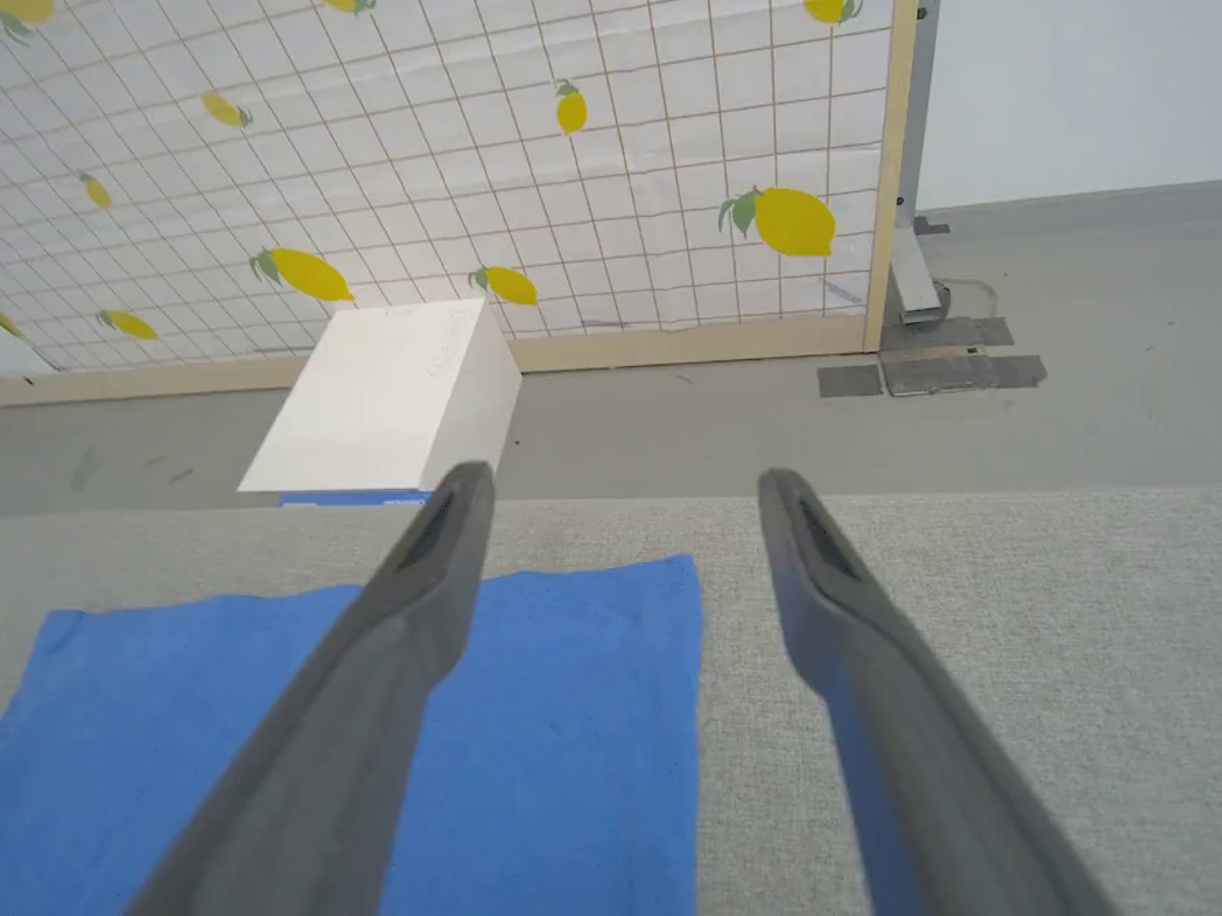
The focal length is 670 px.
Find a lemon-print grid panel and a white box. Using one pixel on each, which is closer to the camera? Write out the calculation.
Lemon-print grid panel: at (411, 137), depth ≈ 67.2 cm
White box: at (387, 397), depth ≈ 75.5 cm
Comparison: 67.2 < 75.5
Closer to the camera: lemon-print grid panel
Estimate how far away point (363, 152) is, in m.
0.690
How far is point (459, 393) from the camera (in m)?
0.751
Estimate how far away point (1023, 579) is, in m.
0.265
